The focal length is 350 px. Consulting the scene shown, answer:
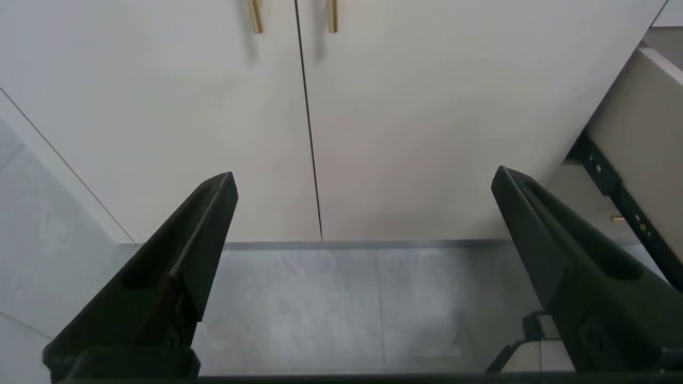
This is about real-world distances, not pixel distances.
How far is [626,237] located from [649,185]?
1.286 feet

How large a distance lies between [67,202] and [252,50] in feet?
1.650

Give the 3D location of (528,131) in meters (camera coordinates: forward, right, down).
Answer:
(0.541, 0.293, -0.101)

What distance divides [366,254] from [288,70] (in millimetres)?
567

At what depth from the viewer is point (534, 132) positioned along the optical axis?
1.774 ft

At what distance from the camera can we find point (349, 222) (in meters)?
0.728

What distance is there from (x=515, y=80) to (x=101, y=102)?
582 millimetres

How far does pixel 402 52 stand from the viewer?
0.435 metres

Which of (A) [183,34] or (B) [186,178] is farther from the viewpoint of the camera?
(B) [186,178]

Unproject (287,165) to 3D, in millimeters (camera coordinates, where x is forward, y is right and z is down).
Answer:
(594, -93, -52)

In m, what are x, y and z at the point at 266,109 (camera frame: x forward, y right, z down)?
(0.504, -0.110, -0.126)

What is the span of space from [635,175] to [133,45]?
0.689 m

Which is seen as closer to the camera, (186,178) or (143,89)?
(143,89)

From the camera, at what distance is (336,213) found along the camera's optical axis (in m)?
0.703

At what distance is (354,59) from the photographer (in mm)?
442

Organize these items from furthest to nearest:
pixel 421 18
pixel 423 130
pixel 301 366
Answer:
pixel 301 366 > pixel 423 130 > pixel 421 18

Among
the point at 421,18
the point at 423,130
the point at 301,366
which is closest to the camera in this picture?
the point at 421,18

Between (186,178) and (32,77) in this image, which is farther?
(186,178)

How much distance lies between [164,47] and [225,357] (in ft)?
2.043

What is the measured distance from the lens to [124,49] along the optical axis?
0.429m

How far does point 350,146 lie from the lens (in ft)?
1.836

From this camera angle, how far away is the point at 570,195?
25.83 inches

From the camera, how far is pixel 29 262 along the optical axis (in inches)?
22.61
